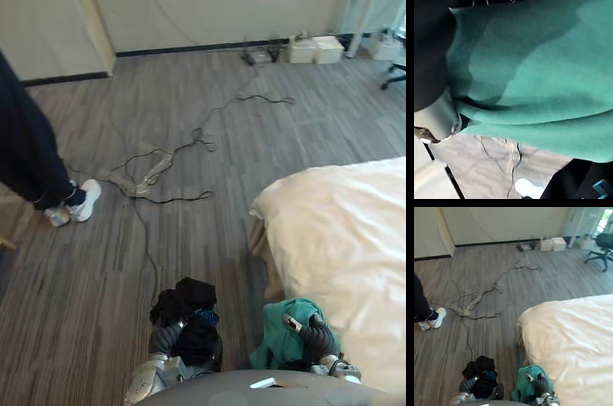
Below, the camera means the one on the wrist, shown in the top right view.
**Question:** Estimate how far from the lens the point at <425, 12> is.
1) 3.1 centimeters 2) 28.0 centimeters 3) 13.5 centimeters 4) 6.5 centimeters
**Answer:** 4) 6.5 centimeters

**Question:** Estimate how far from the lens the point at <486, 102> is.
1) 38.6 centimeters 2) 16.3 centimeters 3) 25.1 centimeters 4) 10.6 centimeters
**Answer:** 4) 10.6 centimeters

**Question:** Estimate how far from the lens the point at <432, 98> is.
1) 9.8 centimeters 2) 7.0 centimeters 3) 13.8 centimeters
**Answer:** 1) 9.8 centimeters

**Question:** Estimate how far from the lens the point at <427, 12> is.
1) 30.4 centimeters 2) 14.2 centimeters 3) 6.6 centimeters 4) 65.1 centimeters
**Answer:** 3) 6.6 centimeters

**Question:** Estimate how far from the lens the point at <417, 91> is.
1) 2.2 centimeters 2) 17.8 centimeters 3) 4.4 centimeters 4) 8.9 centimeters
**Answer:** 4) 8.9 centimeters

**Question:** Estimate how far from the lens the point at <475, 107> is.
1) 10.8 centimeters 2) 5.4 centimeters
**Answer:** 1) 10.8 centimeters

